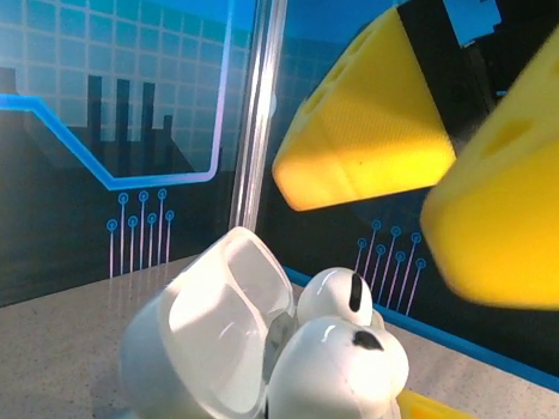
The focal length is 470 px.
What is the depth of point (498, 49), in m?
0.14
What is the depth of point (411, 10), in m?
0.14
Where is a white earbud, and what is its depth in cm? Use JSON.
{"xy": [340, 371], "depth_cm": 5.7}
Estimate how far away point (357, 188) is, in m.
0.14
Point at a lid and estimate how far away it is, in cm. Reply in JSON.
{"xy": [194, 344], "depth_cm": 5.7}
